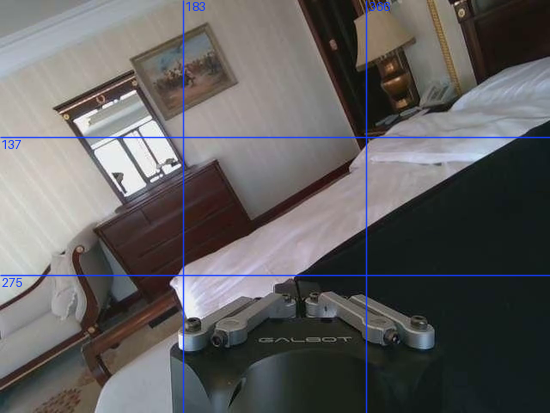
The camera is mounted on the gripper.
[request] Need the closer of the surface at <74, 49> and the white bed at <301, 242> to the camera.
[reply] white bed at <301, 242>
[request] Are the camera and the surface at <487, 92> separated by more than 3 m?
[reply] No.
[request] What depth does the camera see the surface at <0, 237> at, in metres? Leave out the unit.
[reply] 2.98
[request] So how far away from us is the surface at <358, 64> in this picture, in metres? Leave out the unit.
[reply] 2.47
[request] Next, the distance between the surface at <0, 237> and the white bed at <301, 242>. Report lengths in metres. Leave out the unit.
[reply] 3.06
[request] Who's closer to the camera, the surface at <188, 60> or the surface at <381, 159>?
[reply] surface at <381, 159>
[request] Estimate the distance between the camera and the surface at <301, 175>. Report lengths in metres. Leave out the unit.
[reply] 3.80
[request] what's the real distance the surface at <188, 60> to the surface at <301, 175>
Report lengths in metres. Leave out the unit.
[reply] 1.63
